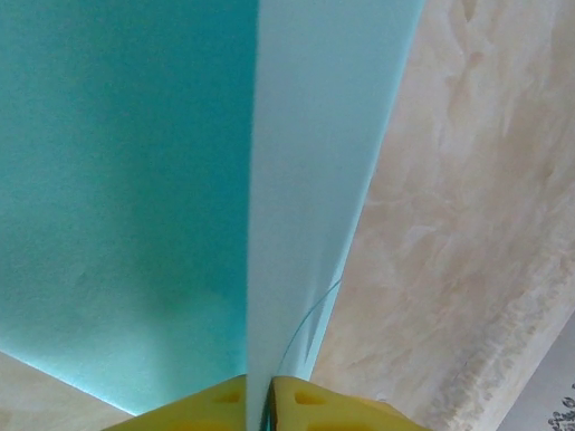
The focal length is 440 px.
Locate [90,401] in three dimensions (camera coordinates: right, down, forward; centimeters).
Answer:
(-4.8, 4.5, 10.2)

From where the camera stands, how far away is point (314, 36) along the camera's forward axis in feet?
0.292

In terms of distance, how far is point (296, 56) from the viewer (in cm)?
8.7

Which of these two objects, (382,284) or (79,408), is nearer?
(79,408)

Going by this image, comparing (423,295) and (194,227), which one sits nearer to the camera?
(194,227)

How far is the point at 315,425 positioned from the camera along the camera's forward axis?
0.069 metres

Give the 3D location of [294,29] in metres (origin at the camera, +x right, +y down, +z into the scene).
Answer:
(0.001, -0.035, 0.084)

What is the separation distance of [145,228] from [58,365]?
0.122ft

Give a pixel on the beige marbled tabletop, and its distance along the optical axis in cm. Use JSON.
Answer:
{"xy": [496, 245], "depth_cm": 24.6}

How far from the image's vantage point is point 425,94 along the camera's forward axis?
0.459 feet

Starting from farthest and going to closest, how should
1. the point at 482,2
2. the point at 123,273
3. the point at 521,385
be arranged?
the point at 521,385 → the point at 482,2 → the point at 123,273

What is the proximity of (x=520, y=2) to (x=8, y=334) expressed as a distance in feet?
0.585

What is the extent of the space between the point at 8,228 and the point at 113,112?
1.07 inches

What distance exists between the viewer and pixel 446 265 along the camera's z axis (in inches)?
8.31

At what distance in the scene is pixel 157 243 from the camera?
0.083 metres

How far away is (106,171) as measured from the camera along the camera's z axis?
2.86 inches

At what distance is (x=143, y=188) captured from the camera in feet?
0.252

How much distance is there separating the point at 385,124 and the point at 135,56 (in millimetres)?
83
